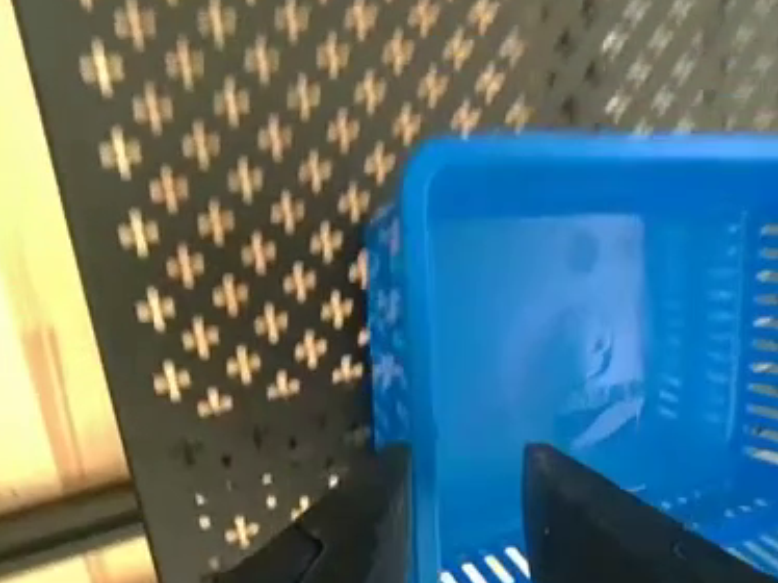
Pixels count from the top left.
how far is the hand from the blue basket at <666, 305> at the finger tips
roughly 12.4cm
